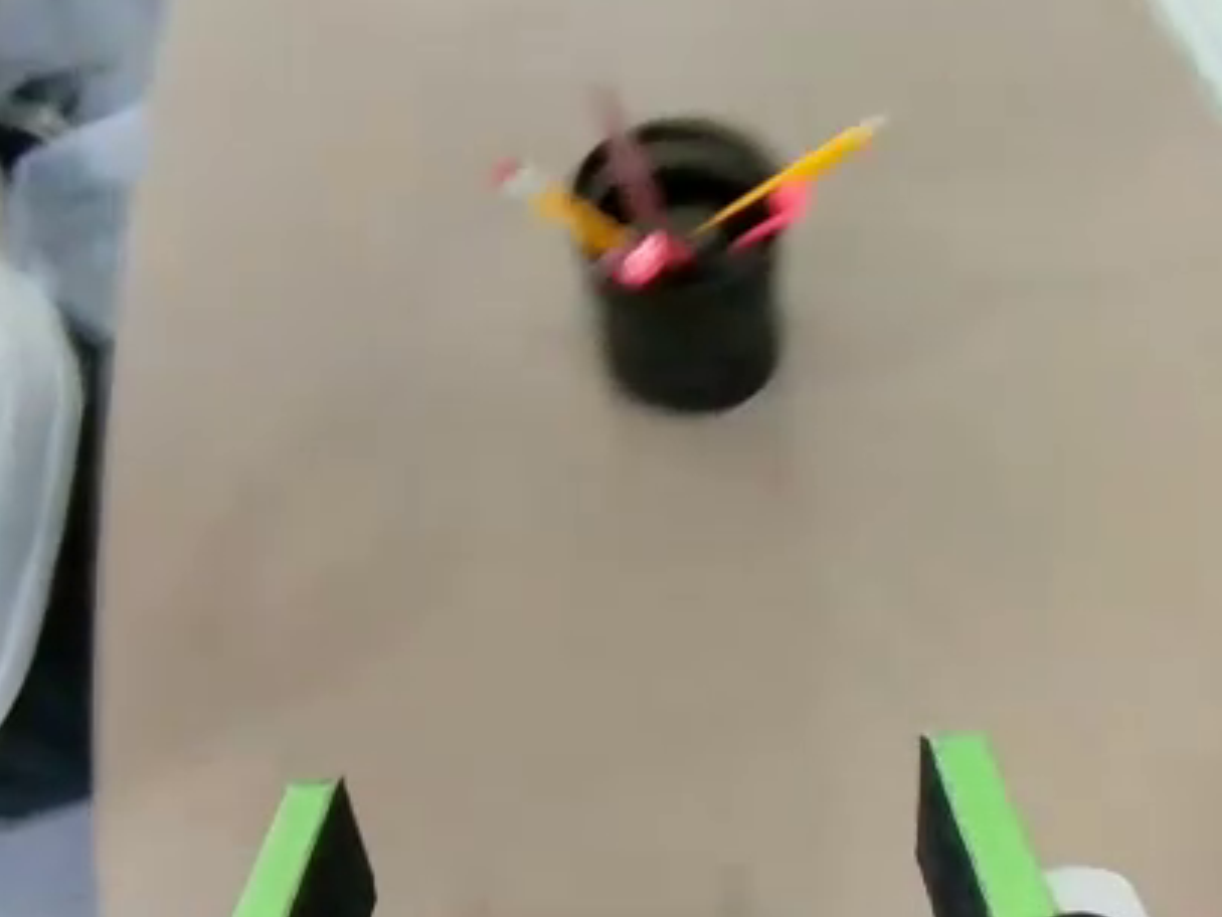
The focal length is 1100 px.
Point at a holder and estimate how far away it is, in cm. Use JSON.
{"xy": [689, 312], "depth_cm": 39.9}
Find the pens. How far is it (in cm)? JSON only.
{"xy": [644, 263], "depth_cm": 37.3}
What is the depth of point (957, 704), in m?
0.41
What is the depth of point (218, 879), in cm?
40.8
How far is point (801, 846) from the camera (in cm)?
39.4
